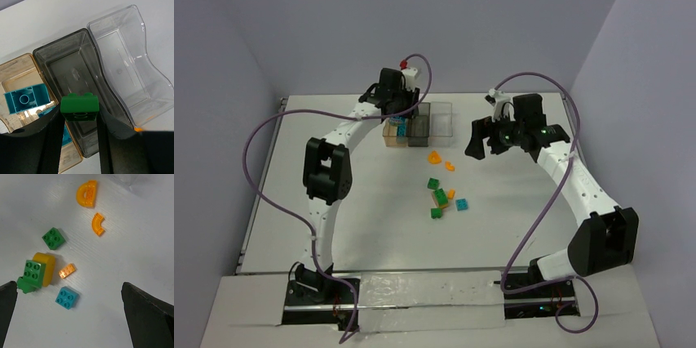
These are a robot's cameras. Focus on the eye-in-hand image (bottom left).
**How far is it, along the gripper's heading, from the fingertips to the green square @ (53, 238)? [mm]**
~178 millimetres

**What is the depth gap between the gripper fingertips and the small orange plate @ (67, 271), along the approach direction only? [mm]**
~134 millimetres

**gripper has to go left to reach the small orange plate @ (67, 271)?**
yep

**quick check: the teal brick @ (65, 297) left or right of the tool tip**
left

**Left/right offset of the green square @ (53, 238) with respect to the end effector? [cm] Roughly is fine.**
4 centimetres to the left

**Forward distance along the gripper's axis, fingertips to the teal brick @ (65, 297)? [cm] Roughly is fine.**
~9 centimetres

